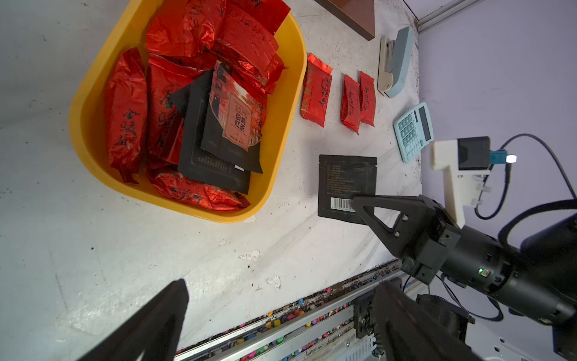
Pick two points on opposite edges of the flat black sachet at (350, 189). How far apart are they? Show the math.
Real size ~ 7.7 cm
Opposite edges: (318, 188), (375, 190)
Apparent size = sqrt((375 - 318)**2 + (190 - 188)**2) = 57 px
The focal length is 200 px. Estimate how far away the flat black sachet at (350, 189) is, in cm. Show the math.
Distance from the camera = focal length * real size / apparent size = 200 * 7.7 / 57 = 27.0 cm
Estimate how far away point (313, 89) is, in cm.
34.1
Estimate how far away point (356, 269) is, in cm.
42.0
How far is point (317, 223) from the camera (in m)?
0.353
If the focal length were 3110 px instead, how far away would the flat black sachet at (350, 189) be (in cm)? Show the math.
Distance from the camera = focal length * real size / apparent size = 3110 * 7.7 / 57 = 420.1 cm
